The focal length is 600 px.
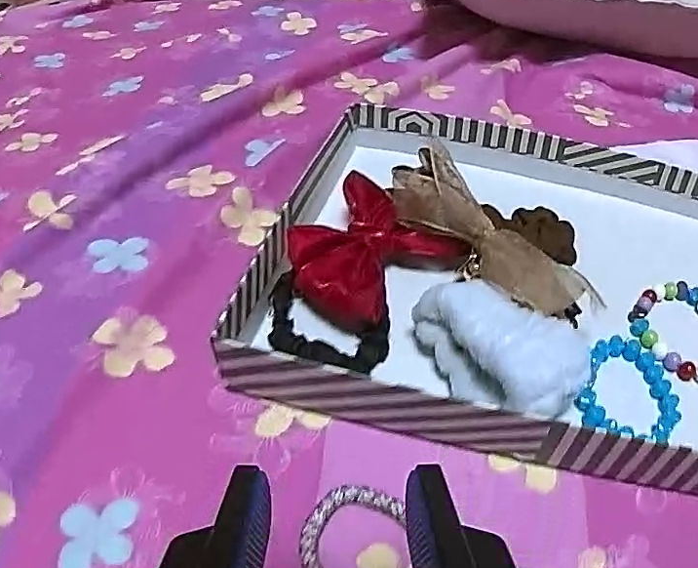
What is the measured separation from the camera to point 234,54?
563mm

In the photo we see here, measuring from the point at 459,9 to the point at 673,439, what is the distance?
53.7cm

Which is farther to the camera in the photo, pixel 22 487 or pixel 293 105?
pixel 293 105

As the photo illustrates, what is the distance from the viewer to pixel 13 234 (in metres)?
0.346

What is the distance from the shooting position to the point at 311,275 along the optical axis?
294 millimetres

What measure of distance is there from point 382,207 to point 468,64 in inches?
10.49

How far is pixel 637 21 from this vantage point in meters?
0.505

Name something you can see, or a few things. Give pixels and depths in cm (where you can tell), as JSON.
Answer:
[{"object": "blue bead bracelet", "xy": [622, 386]}, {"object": "multicolour bead bracelet", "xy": [681, 333]}, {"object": "striped tray", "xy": [546, 446], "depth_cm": 23.2}, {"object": "pink braided ring", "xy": [341, 567]}, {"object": "red bow", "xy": [341, 259], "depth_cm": 30.1}, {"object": "tan bow", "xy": [466, 215], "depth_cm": 29.8}]

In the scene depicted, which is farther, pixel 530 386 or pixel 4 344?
pixel 4 344

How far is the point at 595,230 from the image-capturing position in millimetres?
361

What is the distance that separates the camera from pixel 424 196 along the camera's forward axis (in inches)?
11.98

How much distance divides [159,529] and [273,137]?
1.000 ft

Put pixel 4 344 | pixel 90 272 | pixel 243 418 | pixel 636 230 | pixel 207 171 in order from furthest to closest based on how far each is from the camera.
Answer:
pixel 207 171 > pixel 636 230 > pixel 90 272 > pixel 4 344 > pixel 243 418

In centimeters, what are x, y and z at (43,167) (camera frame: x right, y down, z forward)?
(-24.0, -9.6, 42.4)

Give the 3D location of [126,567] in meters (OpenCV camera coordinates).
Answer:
(-0.090, 0.113, 0.210)

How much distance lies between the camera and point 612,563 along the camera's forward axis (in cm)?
21.1

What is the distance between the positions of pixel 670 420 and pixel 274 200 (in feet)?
0.867

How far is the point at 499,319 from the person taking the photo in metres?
0.247
